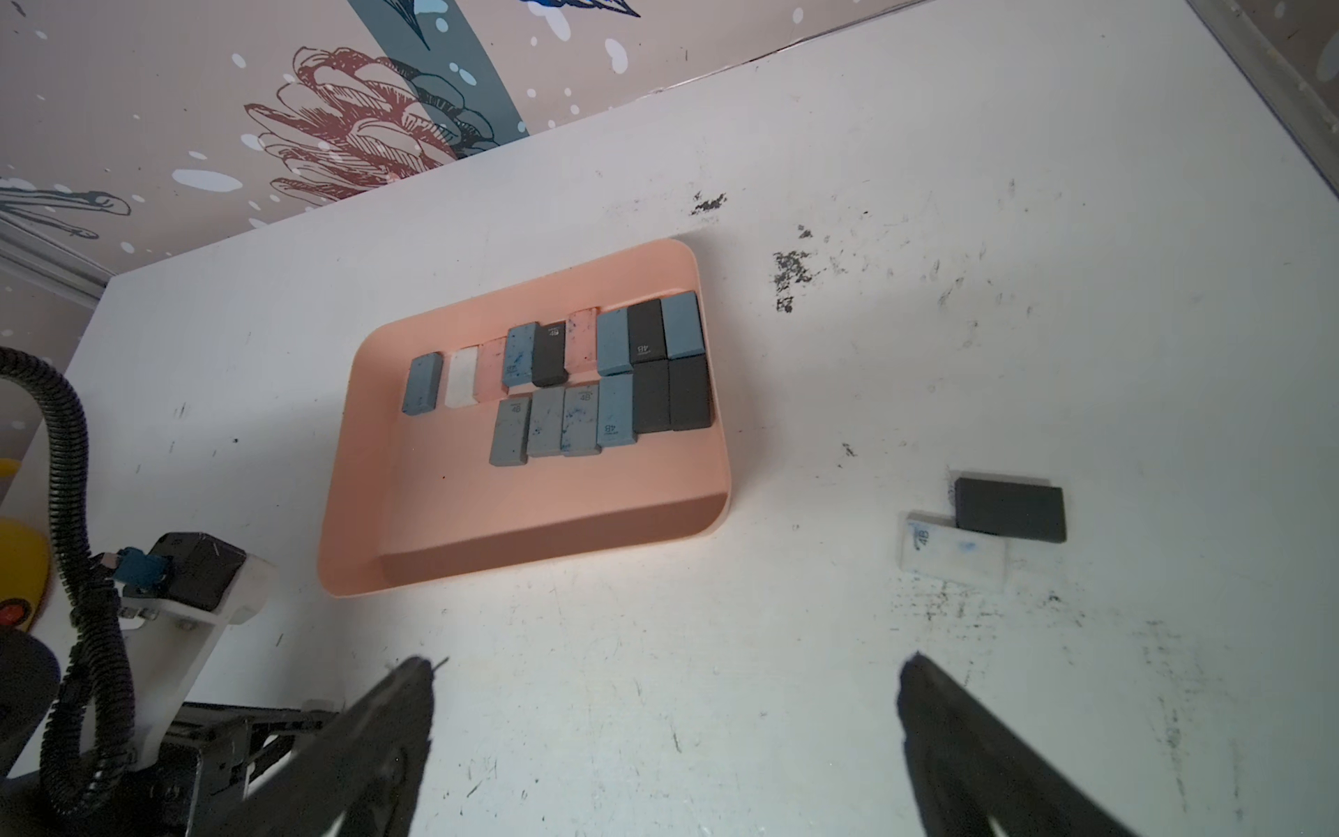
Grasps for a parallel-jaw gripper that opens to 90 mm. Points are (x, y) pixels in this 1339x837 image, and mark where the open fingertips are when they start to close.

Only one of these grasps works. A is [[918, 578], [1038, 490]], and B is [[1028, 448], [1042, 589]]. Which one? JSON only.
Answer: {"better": "B", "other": "too_narrow"}

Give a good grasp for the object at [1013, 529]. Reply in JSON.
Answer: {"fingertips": [[977, 460], [978, 615]]}

